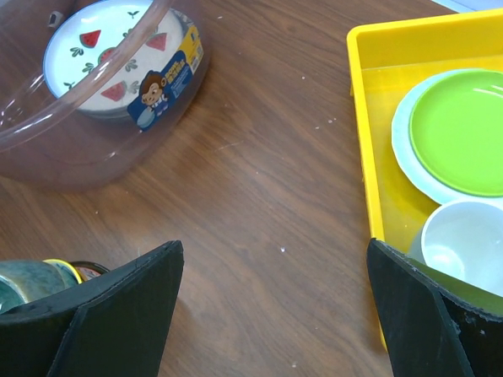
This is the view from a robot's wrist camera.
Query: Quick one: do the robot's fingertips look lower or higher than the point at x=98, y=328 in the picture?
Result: Higher.
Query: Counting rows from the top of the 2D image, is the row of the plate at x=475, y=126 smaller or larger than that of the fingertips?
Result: Smaller.
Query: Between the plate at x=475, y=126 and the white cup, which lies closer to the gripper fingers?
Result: The white cup.
